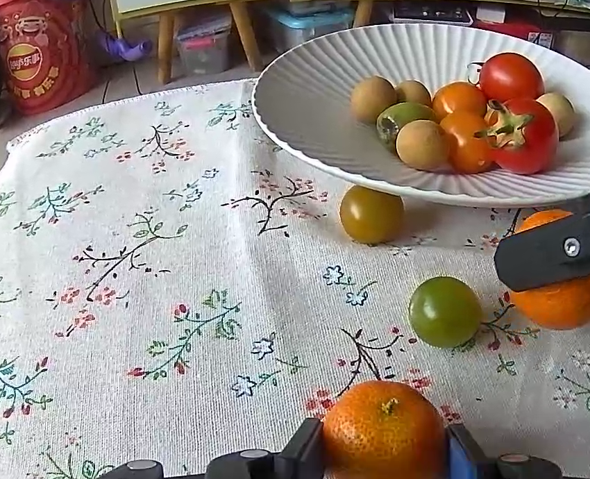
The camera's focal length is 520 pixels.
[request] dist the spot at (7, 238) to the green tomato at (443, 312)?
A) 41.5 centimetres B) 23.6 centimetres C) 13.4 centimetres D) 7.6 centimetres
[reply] B) 23.6 centimetres
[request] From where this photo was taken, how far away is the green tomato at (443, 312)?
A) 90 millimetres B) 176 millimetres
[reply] B) 176 millimetres
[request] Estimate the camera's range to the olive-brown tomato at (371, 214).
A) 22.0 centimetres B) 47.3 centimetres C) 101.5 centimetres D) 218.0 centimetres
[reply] A) 22.0 centimetres
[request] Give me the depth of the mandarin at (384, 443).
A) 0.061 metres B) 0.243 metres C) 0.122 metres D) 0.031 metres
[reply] C) 0.122 metres
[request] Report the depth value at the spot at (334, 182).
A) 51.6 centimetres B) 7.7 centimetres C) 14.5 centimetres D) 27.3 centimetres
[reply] D) 27.3 centimetres
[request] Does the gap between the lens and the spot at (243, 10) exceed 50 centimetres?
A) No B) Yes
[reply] B) Yes
